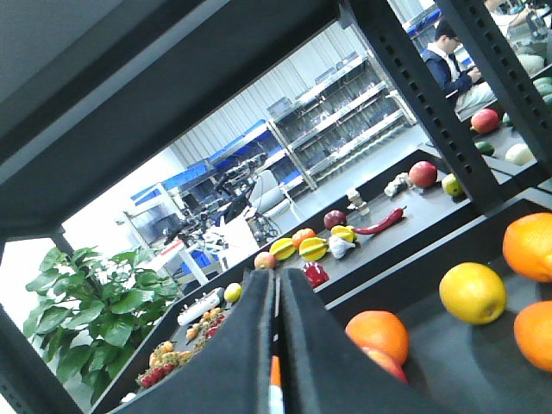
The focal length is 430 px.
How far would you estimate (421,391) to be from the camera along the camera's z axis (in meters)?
0.57

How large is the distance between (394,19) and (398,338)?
506 millimetres

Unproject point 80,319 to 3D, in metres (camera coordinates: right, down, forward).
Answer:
(-0.992, 0.647, 2.214)

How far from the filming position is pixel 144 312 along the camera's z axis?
241.5 cm

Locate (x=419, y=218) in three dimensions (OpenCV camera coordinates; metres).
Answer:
(0.380, 0.066, 1.125)

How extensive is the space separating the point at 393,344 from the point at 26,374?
32.39 inches

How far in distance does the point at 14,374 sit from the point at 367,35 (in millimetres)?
1012

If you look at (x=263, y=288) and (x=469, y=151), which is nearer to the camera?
(x=263, y=288)

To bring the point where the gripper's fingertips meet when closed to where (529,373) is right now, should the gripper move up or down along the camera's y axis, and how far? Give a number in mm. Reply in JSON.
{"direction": "down", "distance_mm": 173}

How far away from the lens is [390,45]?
729 millimetres

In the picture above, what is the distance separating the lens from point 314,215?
1.58 m

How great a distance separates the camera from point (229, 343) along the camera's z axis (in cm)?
8.0

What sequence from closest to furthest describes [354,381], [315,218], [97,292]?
1. [354,381]
2. [315,218]
3. [97,292]

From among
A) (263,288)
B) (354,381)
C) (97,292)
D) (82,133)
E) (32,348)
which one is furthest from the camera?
(97,292)

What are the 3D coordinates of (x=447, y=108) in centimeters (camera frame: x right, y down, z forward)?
(29.8, -14.7, 74.2)

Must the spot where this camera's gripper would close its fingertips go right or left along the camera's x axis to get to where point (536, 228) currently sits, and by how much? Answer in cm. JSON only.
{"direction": "right", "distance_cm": 35.2}

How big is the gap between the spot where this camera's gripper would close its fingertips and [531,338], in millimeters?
445

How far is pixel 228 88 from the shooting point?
3.429 feet

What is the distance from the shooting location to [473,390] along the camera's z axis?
1.691ft

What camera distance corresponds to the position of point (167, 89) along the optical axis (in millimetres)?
713

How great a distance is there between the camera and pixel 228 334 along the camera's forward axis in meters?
0.08

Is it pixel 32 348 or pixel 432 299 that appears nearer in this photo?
pixel 432 299

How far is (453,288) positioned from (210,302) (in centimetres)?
106.6

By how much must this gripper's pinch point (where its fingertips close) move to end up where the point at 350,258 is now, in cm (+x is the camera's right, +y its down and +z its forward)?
(20.7, 14.7, 104.6)

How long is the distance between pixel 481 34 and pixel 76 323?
2.23m

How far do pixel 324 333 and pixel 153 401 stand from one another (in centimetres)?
3.5

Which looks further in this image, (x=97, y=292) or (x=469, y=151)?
(x=97, y=292)
